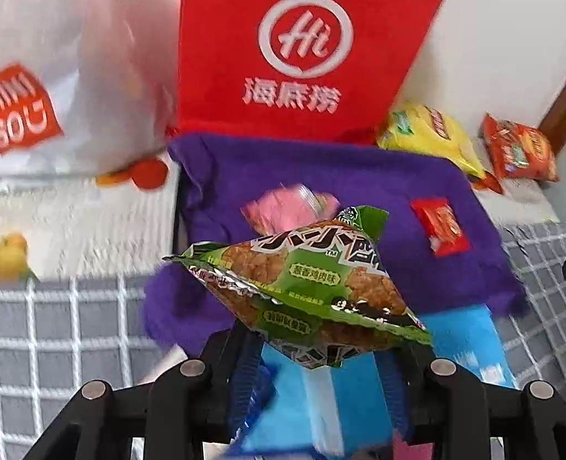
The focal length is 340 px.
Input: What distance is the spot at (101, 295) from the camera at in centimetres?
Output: About 24.2 cm.
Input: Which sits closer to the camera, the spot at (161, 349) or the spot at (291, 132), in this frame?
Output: The spot at (161, 349) is nearer the lens.
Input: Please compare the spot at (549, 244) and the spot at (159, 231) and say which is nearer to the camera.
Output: The spot at (159, 231) is nearer the lens.
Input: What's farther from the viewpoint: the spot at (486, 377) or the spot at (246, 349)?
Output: It's the spot at (486, 377).
